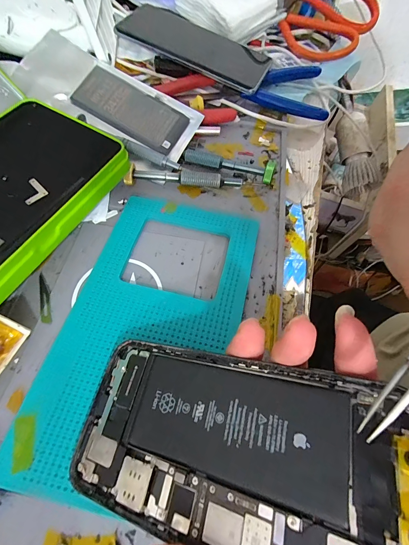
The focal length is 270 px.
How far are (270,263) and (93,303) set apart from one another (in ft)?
0.43

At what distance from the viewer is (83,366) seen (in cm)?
16.4

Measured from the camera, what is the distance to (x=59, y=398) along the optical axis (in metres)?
0.16

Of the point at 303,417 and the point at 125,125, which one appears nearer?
the point at 303,417

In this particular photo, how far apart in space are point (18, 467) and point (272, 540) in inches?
5.02

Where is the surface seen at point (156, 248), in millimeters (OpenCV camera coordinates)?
(-37, -19, 211)

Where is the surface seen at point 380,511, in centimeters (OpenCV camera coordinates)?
(5.9, 8.1, 9.2)

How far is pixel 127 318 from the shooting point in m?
0.18

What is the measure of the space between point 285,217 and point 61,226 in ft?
0.57

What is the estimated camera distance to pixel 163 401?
0.447 feet

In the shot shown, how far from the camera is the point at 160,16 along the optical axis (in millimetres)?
307

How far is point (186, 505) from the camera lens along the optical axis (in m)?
0.11

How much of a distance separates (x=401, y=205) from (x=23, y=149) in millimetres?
248

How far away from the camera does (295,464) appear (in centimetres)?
10.3

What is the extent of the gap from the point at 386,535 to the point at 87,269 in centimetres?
20.3

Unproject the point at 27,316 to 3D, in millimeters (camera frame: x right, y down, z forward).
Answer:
(-119, 30, 182)

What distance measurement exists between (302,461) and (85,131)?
0.819 ft

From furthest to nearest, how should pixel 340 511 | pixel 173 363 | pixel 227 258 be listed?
1. pixel 227 258
2. pixel 173 363
3. pixel 340 511

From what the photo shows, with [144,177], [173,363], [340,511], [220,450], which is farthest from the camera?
[144,177]

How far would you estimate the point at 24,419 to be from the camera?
150mm

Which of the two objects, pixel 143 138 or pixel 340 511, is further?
pixel 143 138

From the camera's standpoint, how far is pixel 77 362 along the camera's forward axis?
0.17 m

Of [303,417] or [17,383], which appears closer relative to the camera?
[303,417]
